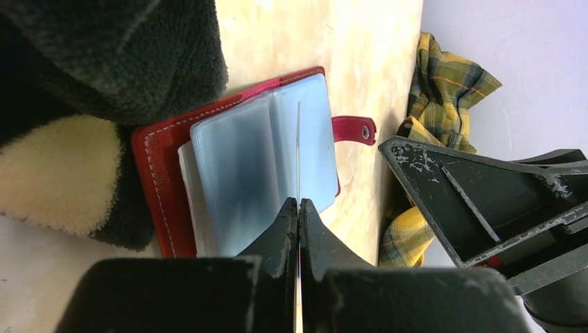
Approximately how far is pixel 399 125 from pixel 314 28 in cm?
29.4

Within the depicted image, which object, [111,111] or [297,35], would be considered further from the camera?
[297,35]

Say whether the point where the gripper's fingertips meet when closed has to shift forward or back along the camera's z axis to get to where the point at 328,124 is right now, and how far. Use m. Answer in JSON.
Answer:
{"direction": "forward", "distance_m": 0.064}

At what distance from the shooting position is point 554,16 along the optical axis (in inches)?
19.54

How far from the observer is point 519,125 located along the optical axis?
528 millimetres

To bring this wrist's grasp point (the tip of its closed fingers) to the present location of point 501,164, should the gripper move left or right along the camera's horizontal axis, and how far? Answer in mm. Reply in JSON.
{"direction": "right", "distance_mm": 109}

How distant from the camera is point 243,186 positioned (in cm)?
13.1

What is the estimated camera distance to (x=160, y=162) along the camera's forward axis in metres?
0.101

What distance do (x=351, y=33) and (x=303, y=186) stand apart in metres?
0.157

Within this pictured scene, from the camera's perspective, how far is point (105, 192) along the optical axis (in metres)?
0.091

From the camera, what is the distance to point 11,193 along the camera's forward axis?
7.1cm

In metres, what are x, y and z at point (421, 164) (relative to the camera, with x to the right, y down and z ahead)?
(0.071, -0.001, 0.174)

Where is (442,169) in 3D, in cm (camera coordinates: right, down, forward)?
(8.2, 0.2, 17.0)

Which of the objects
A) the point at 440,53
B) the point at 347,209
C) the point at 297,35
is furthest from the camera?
the point at 440,53

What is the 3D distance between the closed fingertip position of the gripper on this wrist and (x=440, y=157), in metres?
0.088

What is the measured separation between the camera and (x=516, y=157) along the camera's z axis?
1.746 ft

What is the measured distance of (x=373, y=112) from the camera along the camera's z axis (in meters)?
0.348

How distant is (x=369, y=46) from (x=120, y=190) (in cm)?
28.2

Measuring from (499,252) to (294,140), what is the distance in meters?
0.127

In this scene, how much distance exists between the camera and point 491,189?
0.164 m

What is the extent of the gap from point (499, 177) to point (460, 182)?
0.020 meters

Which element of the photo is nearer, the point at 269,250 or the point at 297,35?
the point at 269,250

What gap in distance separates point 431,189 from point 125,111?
157 mm

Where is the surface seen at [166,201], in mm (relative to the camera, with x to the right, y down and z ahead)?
(-47, 12, 106)

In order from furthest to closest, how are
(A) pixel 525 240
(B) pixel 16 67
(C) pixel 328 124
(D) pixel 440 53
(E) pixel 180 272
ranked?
(D) pixel 440 53 > (C) pixel 328 124 > (A) pixel 525 240 > (B) pixel 16 67 > (E) pixel 180 272

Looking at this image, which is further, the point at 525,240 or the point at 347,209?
the point at 347,209

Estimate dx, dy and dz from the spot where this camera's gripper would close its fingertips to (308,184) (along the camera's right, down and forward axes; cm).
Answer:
(0.6, -0.8, 4.3)
